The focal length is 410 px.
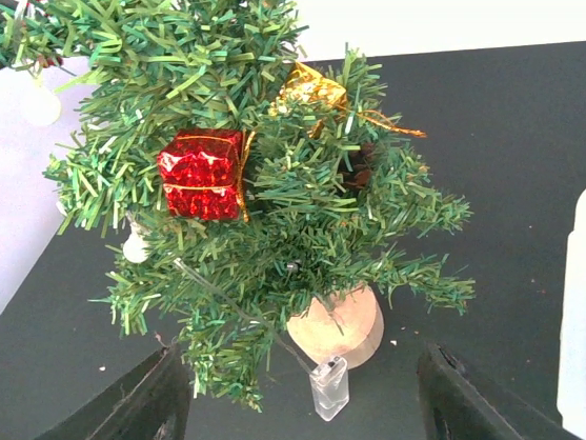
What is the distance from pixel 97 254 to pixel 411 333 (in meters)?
0.490

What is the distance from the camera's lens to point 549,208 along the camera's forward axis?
0.451m

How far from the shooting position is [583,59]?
552mm

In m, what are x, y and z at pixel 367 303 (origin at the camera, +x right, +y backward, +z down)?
(0.074, -0.406, 0.082)

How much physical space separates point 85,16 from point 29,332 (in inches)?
23.55

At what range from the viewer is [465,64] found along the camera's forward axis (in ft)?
2.032

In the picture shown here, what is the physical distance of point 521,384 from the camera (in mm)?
369

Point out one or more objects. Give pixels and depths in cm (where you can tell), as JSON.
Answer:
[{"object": "clear battery case", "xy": [329, 387]}, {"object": "red gift box", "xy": [203, 175], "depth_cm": 17.8}]

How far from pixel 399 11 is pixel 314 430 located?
0.591 meters

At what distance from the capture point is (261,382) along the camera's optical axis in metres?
0.447

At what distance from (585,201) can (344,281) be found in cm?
21.3

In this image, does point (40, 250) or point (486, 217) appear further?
point (40, 250)

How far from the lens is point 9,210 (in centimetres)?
70.0

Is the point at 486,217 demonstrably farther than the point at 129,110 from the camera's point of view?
Yes

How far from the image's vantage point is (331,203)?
214 mm

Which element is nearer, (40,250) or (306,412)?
(306,412)

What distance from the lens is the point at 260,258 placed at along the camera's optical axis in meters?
0.256

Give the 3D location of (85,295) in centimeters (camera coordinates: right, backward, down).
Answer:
(-30.8, -60.6, 11.2)
